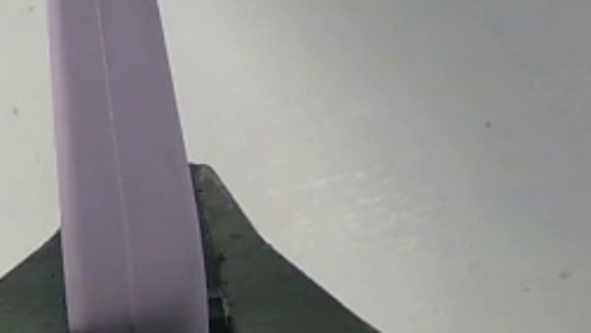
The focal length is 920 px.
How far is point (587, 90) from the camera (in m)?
0.22
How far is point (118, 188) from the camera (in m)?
0.09
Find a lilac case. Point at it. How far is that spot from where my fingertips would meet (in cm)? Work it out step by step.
Where the fingertips would meet: at (157, 182), depth ≈ 14.9 cm
Lilac case: at (132, 238), depth ≈ 8.2 cm
Forward = object depth - fingertip depth = 8.2 - 14.9 = -6.7 cm
Right of the fingertips ≈ -0.2 cm
Down from the fingertips ≈ -0.3 cm
Distance = sqrt(forward^2 + right^2 + down^2) = sqrt((-6.7)^2 + (-0.2)^2 + (-0.3)^2) = 6.7 cm
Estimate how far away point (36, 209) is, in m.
0.30
